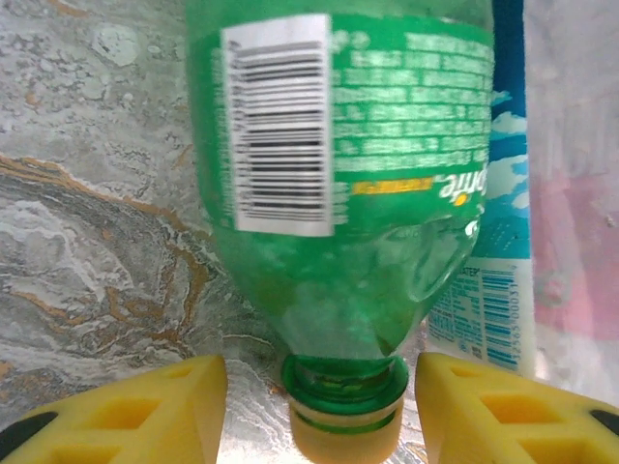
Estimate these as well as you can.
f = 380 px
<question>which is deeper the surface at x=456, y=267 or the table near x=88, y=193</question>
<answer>table near x=88, y=193</answer>
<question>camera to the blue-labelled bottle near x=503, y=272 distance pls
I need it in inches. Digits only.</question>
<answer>3.3</answer>
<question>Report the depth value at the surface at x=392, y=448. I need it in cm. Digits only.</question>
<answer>9.0</answer>
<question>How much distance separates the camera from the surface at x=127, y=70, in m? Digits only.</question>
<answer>0.096</answer>
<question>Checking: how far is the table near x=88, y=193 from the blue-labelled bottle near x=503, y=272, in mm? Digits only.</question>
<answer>100</answer>
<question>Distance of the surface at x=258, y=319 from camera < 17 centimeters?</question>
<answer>yep</answer>
